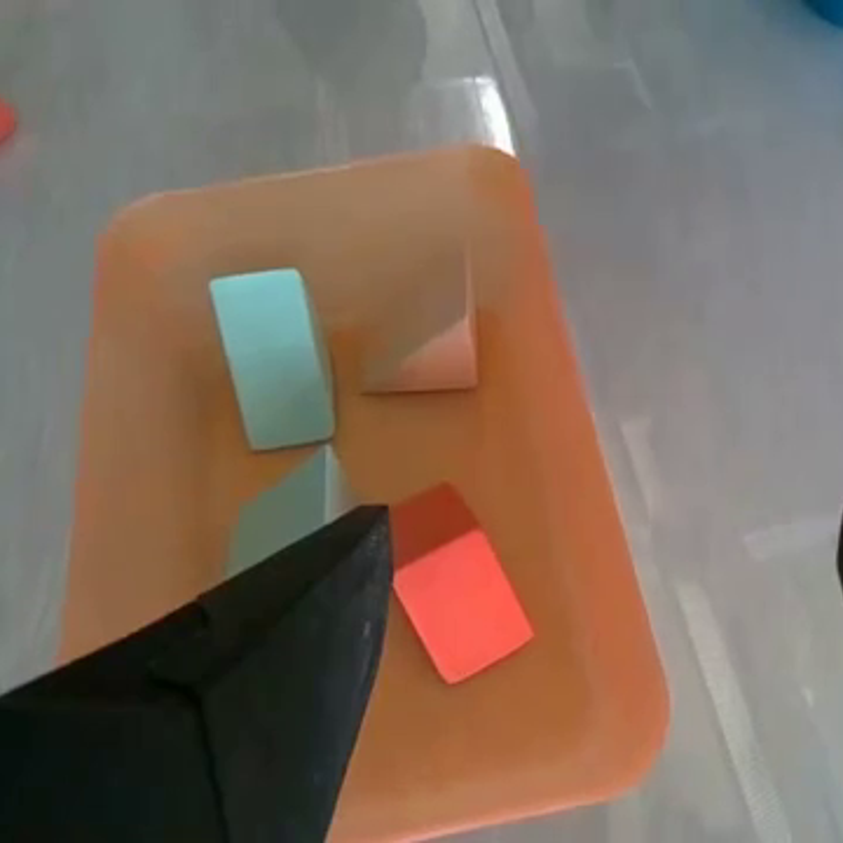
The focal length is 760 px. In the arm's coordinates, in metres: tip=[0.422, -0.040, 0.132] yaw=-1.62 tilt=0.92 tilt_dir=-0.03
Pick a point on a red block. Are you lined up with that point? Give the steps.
Red block: pixel (462, 600)
Going straight down, the gripper lands at: (586, 720)
Offset right in the picture ≈ -0.034 m
Offset up in the picture ≈ 0.028 m
Picture right, in the arm's axes = (cos(yaw), sin(yaw)) = (cos(-1.62), sin(-1.62)) = (-0.049, -0.999)
Picture up, in the arm's axes = (-sin(yaw), cos(yaw)) = (0.999, -0.049)
Move = offset right * picture right + offset up * picture up = -0.034 * (-0.049, -0.999) + 0.028 * (0.999, -0.049) = (0.030, 0.033) m
Goal = tip + move = (0.422, -0.040) + (0.030, 0.033) = (0.452, -0.007) m
Distance to move = sqrt(0.030^2 + 0.033^2) = 0.045 m
Lined up (within 0.02 m)? 0.045 >= 0.02, so no
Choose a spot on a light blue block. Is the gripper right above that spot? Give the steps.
Light blue block: pixel (270, 352)
Going straight down, the gripper lands at: (586, 720)
Offset right in the picture ≈ -0.099 m
Offset up in the picture ≈ 0.107 m
Picture right, in the arm's axes = (cos(yaw), sin(yaw)) = (cos(-1.62), sin(-1.62)) = (-0.049, -0.999)
Picture up, in the arm's axes = (-sin(yaw), cos(yaw)) = (0.999, -0.049)
Move = offset right * picture right + offset up * picture up = -0.099 * (-0.049, -0.999) + 0.107 * (0.999, -0.049) = (0.112, 0.094) m
Goal = tip + move = (0.422, -0.040) + (0.112, 0.094) = (0.534, 0.054) m
Distance to move = sqrt(0.112^2 + 0.094^2) = 0.146 m
Lined up (within 0.02 m)? 0.146 >= 0.02, so no
